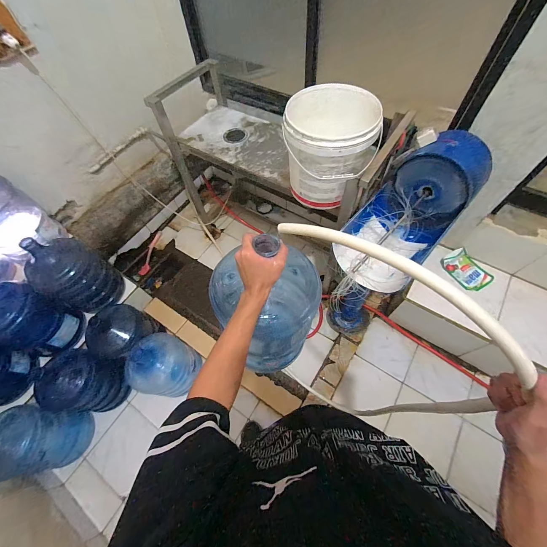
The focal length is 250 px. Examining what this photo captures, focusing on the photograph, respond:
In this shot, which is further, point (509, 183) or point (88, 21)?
point (88, 21)

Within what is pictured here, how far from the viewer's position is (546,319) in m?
1.120

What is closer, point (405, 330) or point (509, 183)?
point (509, 183)

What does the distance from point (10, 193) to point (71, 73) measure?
0.598m

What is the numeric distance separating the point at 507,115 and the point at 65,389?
200.5 cm

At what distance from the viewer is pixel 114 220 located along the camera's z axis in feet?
5.170

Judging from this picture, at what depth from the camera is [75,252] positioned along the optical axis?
45.84 inches

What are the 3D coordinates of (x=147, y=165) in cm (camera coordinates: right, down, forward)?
(-80.3, -68.8, 162.5)

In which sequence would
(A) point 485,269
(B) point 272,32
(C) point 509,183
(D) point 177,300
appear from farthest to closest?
(D) point 177,300, (A) point 485,269, (B) point 272,32, (C) point 509,183

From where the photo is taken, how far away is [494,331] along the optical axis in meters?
0.267

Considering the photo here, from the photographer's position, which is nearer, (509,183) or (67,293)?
(509,183)

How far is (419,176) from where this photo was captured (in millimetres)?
974

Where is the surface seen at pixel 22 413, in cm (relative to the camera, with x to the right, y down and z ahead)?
(-105.5, 58.9, 107.0)

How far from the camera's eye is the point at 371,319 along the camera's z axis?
146.9 cm

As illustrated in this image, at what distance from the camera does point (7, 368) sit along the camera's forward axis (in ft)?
3.600

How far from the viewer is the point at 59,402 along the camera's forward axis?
111.0 cm

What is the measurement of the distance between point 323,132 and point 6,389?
5.608 ft

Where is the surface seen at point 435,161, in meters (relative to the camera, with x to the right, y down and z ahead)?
(0.574, -0.397, 0.902)

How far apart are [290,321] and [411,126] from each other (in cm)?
90.4

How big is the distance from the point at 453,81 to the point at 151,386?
1.857 metres

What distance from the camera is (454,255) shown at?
4.303 feet

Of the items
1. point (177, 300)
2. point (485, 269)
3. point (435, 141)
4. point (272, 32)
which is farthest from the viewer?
point (177, 300)

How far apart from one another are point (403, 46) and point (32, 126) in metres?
1.679
